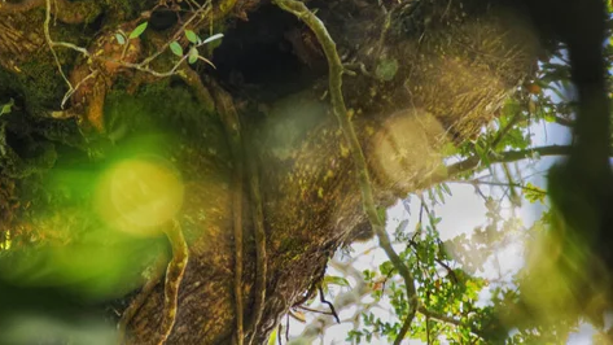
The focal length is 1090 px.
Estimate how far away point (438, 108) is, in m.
2.740
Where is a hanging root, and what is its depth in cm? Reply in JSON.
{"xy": [29, 1], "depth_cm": 252.1}
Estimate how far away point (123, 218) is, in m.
2.691
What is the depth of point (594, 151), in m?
1.683
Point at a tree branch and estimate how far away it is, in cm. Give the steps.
Pixel: (506, 158)
Edges: (447, 169), (570, 147)
Size in the image = sqrt((570 - 447)^2 + (169 - 147)^2) = 125 px
Actual size: about 37.6 cm
Depth = focal length * actual size / size in the image = 1090 * 37.6 / 125 = 327.9 cm
